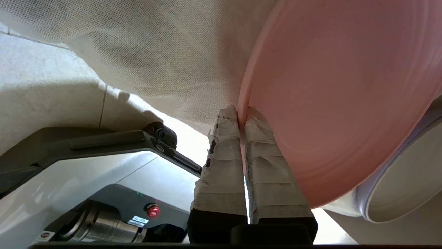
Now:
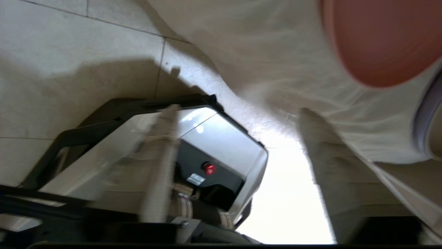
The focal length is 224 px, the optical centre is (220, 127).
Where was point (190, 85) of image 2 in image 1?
[142, 110]
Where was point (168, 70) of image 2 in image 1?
[116, 95]
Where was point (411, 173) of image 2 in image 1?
[355, 226]
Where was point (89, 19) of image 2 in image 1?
[11, 36]
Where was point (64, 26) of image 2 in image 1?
out of view
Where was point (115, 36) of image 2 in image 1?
[49, 57]
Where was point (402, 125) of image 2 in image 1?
[343, 197]
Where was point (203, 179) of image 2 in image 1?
[147, 220]
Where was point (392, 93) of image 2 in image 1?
hidden
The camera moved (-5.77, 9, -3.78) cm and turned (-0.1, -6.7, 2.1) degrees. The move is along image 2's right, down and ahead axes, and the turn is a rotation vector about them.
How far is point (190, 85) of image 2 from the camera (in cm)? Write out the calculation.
Match in image 1: (142, 110)
Lens distortion: small
Without the rotation = (142, 110) rotated by (0.1, 6.7, -2.1) degrees = (170, 112)
Shift in y = 112 − 85 = 27 px
Pixels from centre = 112 − 127 = -15 px
Depth = (focal length × move down − pixels from centre × move ahead) / shift = (224 × 9 − (-15) × (-3.78)) / 27 = (2016 − 56.7) / 27 = 1959.3 / 27 = 72.6 cm
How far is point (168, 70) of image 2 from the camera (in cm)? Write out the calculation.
Match in image 1: (116, 95)
Lens distortion: small
Without the rotation = (116, 95) rotated by (0.1, 6.7, -2.1) degrees = (145, 99)
Shift in y = 99 − 70 = 29 px
Pixels from centre = 99 − 127 = -28 px
Depth = (focal length × move down − pixels from centre × move ahead) / shift = (224 × 9 − (-28) × (-3.78)) / 29 = (2016 − 105.84) / 29 = 1910.16 / 29 = 65.9 cm
